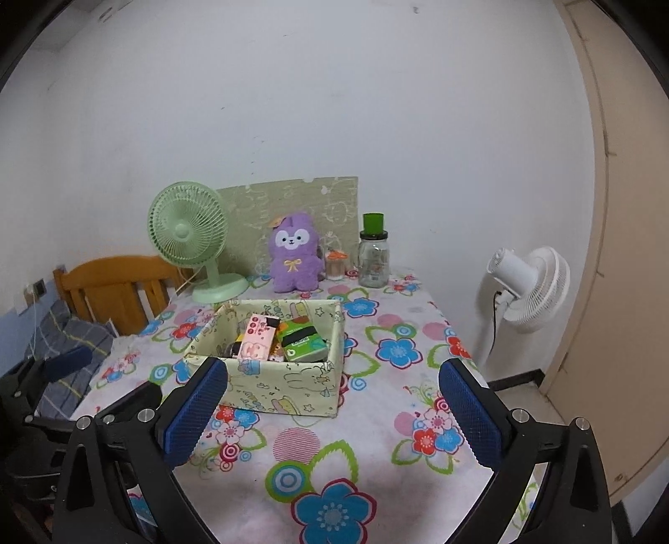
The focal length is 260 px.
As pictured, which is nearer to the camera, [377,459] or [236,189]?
[377,459]

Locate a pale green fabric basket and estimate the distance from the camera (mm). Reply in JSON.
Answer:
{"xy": [293, 387], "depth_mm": 282}

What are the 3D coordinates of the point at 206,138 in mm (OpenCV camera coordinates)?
(-380, -447, 614)

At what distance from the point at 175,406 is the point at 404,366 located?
36.9 cm

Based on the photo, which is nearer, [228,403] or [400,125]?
[228,403]

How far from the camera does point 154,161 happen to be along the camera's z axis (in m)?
0.624

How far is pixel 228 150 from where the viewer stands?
0.637 meters

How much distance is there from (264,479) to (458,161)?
865 millimetres

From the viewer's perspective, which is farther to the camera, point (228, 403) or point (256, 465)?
point (228, 403)

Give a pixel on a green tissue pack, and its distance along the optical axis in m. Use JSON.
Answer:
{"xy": [301, 342], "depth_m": 0.327}

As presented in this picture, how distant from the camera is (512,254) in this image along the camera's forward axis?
2.016 ft

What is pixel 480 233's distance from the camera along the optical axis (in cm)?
73.9

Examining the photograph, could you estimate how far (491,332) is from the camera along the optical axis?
90.1 centimetres

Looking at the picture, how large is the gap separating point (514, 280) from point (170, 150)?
112.6 centimetres

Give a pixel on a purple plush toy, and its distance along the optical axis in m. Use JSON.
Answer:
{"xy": [295, 253], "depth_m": 0.649}

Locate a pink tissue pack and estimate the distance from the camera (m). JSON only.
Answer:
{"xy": [255, 344], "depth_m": 0.320}

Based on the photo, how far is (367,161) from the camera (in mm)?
662

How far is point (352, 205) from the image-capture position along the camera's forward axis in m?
0.716

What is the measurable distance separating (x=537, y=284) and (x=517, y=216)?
0.280m

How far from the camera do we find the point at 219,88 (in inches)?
21.49

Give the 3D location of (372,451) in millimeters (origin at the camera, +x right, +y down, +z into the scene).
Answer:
(46, 192, 255)
